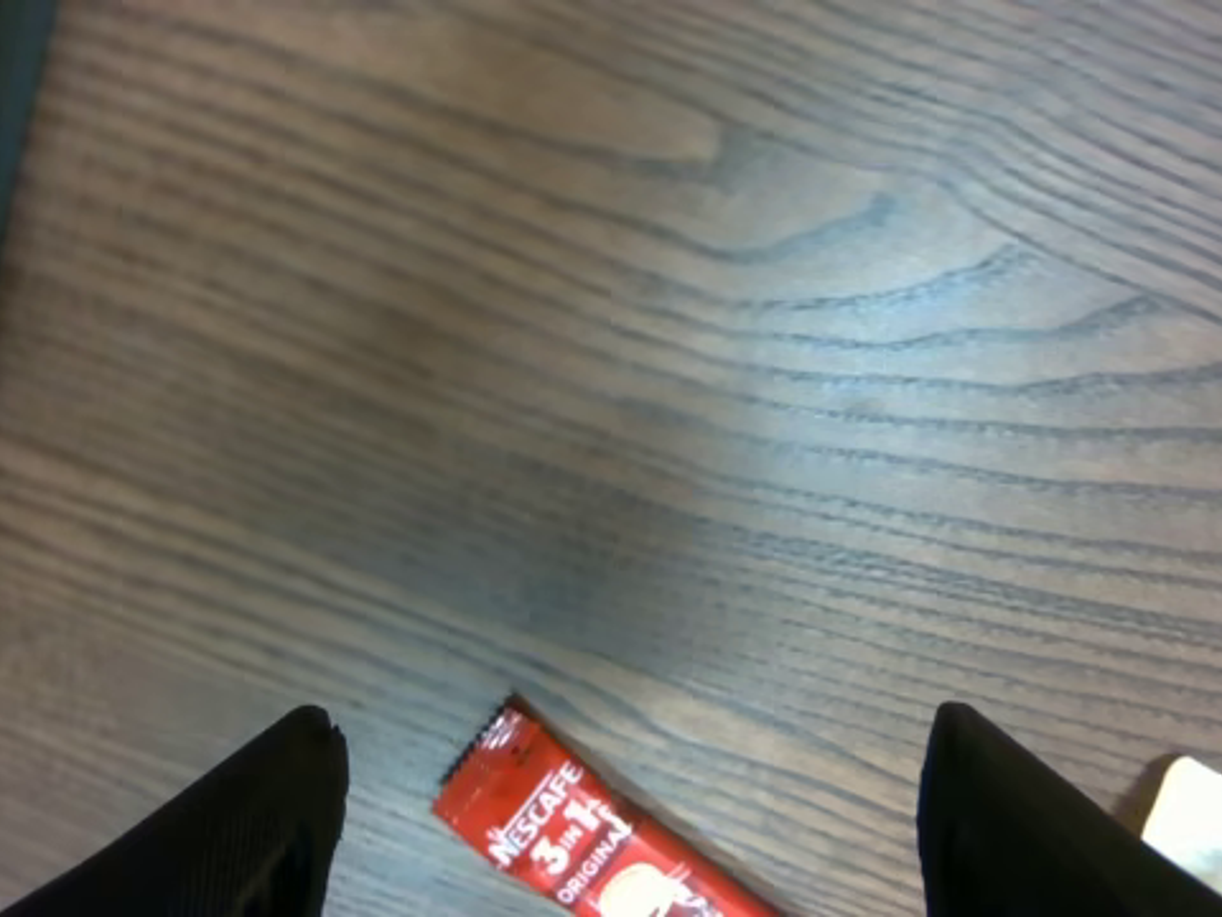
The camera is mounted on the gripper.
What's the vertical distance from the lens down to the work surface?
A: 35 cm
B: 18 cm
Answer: B
